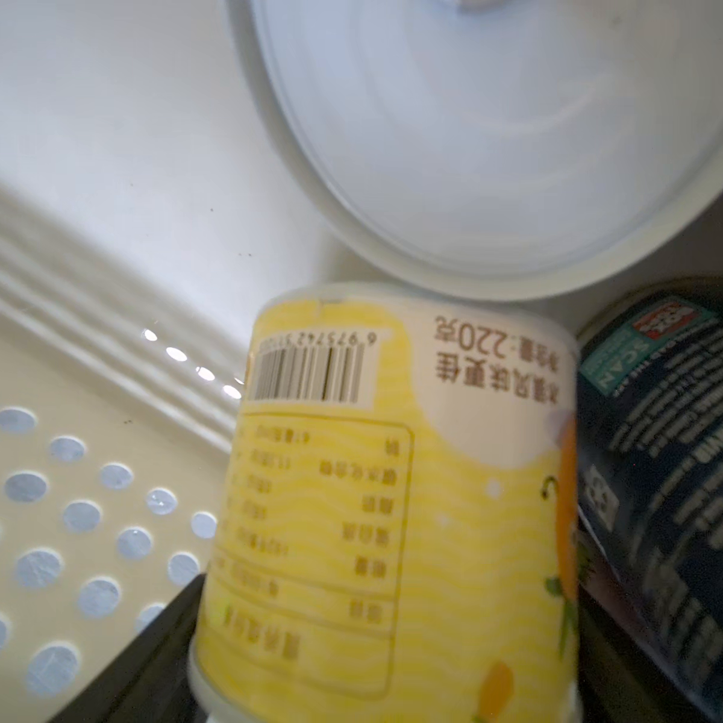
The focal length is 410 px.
gripper-frame offset to the white lid seen at (523, 137)?
(1) right 0.8 inches, down 3.5 inches, forward 0.2 inches
(2) left 0.8 inches, up 3.5 inches, forward 0.2 inches
(3) left 0.8 inches, down 3.5 inches, forward 0.2 inches
(4) right 0.8 inches, up 3.5 inches, forward 0.2 inches
Answer: 4
How far are the fingers' ends from the yellow can seen at (390, 604)?
(1) 4.3 inches
(2) 2.7 inches
(3) 1.7 inches
Answer: 3
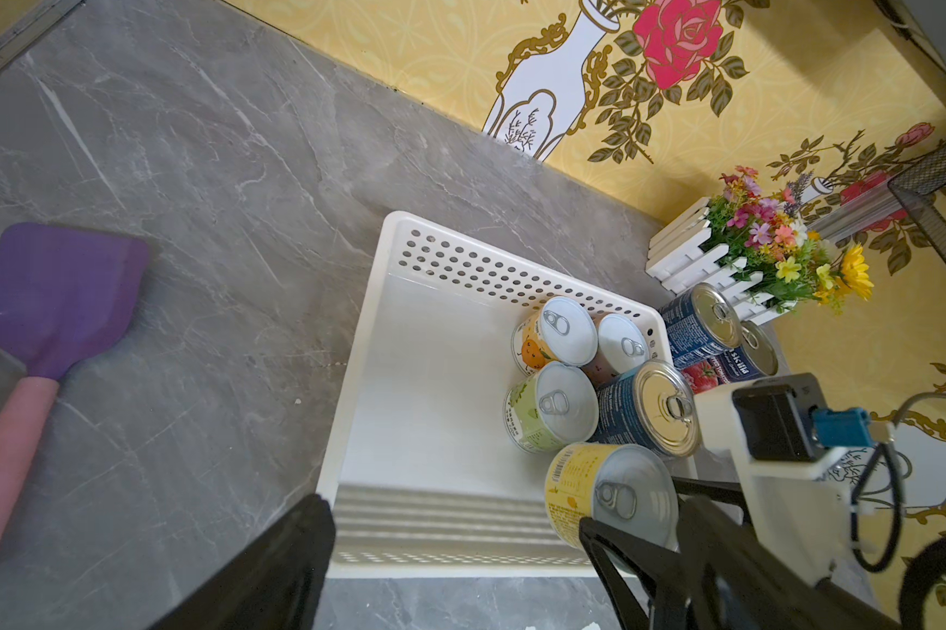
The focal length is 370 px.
How far are the fingers' ends from the white holed basket seen at (429, 484)?
(1) 6.3 inches
(2) 9.9 inches
Answer: 2
